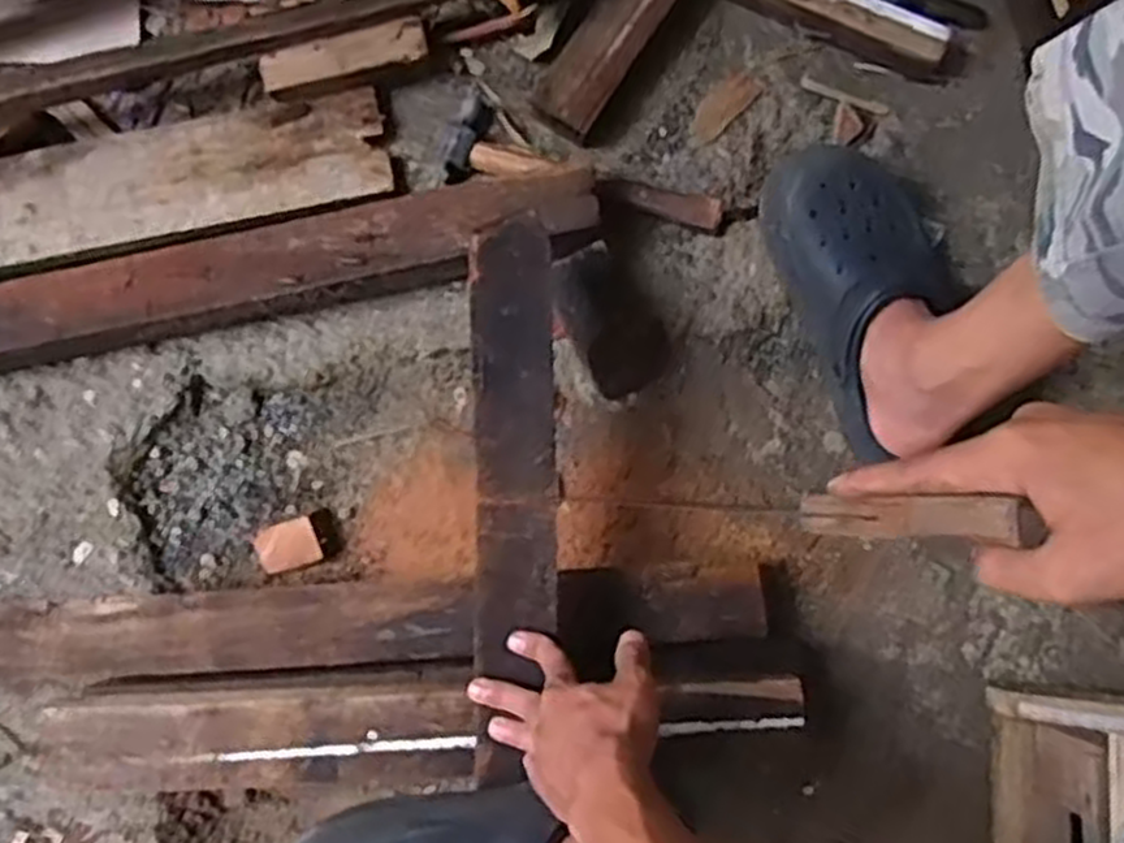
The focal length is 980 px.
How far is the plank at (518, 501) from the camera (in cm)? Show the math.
Endpoints: (515, 220), (518, 778)
True size: about 38.9 cm
Size in pixels = sqrt((518 - 515)^2 + (778 - 220)^2) = 558 px
Depth = focal length * true size / size in pixels = 980 * 38.9 / 558 = 68.3 cm
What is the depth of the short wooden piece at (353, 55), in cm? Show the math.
Endpoints: (259, 74), (425, 36)
True size: about 14.5 cm
Size in pixels = sqrt((425 - 259)^2 + (74 - 36)^2) = 170 px
Depth = focal length * true size / size in pixels = 980 * 14.5 / 170 = 83.6 cm
